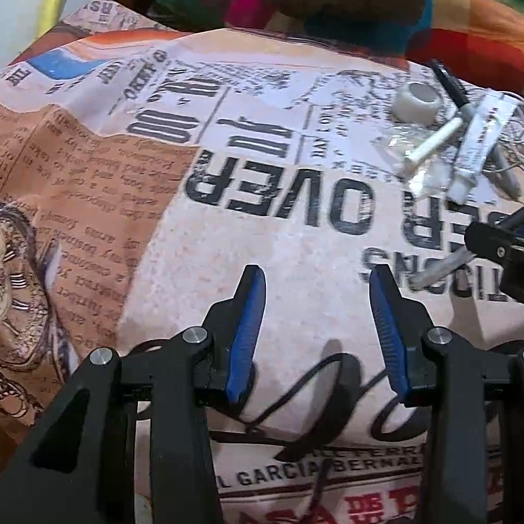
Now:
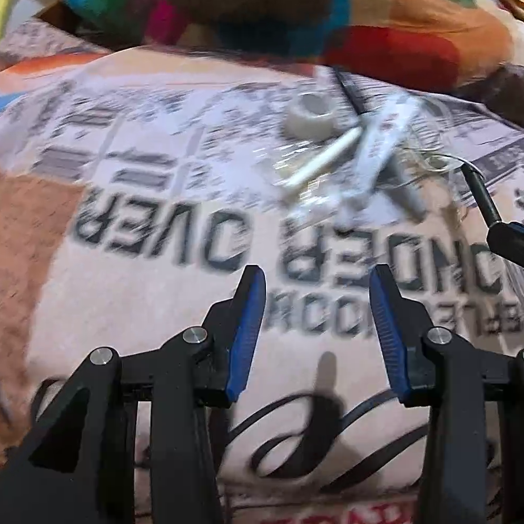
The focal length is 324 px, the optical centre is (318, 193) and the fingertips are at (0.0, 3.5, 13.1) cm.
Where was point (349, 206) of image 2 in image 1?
[464, 183]
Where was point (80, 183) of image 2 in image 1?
[190, 145]
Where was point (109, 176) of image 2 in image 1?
[222, 141]
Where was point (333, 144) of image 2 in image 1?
[439, 129]
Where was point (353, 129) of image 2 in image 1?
[456, 118]
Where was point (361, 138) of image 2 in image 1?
[463, 127]
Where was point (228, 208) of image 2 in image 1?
[351, 177]
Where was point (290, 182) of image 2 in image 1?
[412, 158]
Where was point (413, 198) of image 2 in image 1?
[512, 182]
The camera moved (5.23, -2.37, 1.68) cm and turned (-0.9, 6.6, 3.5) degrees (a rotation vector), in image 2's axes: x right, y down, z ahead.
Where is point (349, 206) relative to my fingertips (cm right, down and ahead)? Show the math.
Match in image 1: (464, 183)
Lens distortion: too large to triangulate
Depth ~ 19.3 cm
Right of the camera = (x - centre x) * depth / focal length = (349 - 318) * 19.3 / 324 = 1.8 cm
Down from the camera = (y - centre y) * depth / focal length = (206 - 193) * 19.3 / 324 = 0.8 cm
Offset = (right, down, depth) - fingertips = (1.8, 0.8, 19.3) - (0.0, 3.5, 13.1) = (1.8, -2.7, 6.2) cm
Is that point where the fingertips would close? no
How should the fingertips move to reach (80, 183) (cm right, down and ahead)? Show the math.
Match in image 1: (190, 145)
Lens distortion: too large to triangulate
Depth ~ 18.6 cm
Right of the camera ~ -17.0 cm
Down from the camera ~ -0.7 cm
Offset = (right, down, depth) - fingertips = (-17.0, -0.7, 18.6) - (0.0, 3.5, 13.1) = (-17.0, -4.2, 5.5) cm
Is that point where the fingertips would close? no
